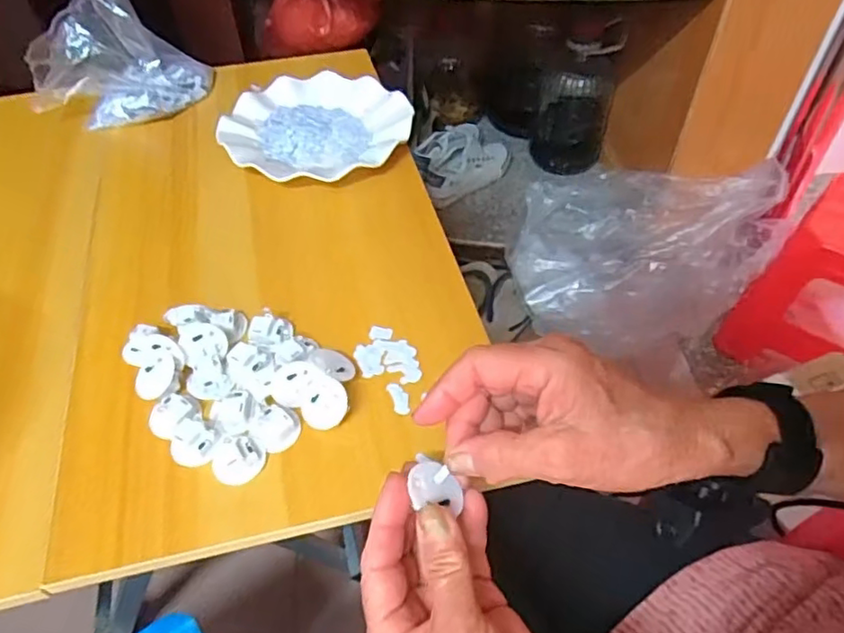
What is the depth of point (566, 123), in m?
1.296
